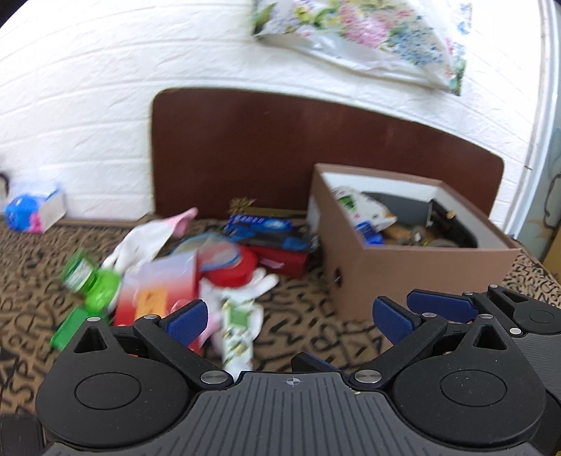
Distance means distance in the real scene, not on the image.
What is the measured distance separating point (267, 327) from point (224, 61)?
0.436m

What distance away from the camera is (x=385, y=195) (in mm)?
406

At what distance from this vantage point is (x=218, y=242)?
0.356 meters

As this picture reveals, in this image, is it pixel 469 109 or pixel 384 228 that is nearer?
pixel 384 228

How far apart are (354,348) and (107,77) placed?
0.609 meters

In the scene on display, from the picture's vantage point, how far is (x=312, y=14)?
0.312 m

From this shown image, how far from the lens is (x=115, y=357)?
59 mm

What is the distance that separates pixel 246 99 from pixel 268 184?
6.59 inches

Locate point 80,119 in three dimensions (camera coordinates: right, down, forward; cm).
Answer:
(-42.4, -24.1, 35.6)

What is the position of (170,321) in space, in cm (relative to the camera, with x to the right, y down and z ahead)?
(-5.2, 3.5, 10.0)

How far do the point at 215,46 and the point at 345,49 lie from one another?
0.235 m

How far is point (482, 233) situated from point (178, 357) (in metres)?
0.511

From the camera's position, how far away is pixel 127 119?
0.388 metres

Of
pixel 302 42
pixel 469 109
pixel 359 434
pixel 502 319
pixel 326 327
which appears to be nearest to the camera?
pixel 359 434

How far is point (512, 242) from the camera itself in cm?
32.1

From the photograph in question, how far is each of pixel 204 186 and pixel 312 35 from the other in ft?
1.120

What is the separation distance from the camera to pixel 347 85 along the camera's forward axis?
437 millimetres

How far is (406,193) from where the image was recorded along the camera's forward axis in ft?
1.707

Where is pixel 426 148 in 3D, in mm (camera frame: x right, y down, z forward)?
(293, -197, 494)

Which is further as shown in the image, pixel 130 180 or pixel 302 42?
pixel 130 180

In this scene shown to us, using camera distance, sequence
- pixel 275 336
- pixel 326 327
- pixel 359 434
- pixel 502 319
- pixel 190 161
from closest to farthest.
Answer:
pixel 359 434, pixel 502 319, pixel 275 336, pixel 326 327, pixel 190 161

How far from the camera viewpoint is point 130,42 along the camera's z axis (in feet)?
1.014

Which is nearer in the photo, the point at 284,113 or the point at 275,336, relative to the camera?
the point at 275,336
